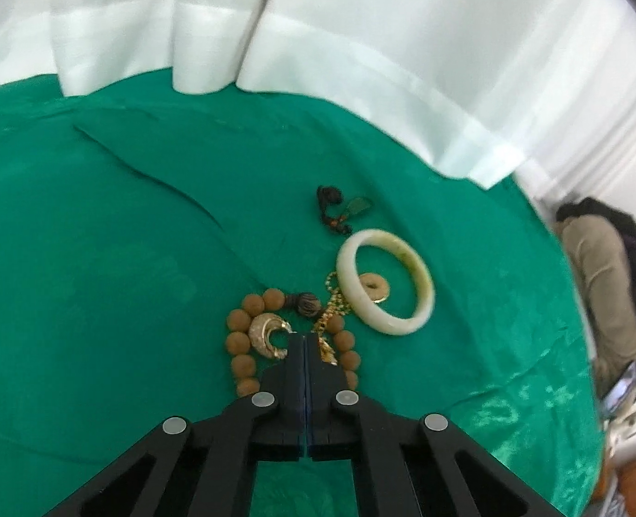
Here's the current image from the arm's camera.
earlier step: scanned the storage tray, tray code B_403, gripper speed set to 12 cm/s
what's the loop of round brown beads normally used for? wearing as jewelry
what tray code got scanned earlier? B_403
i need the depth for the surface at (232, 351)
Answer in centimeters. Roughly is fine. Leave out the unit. 13
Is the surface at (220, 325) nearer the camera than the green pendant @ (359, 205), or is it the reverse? surface at (220, 325)
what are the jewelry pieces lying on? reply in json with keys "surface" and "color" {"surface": "cloth", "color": "green"}
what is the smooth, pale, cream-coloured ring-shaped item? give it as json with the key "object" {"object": "bangle"}
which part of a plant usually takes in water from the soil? the roots
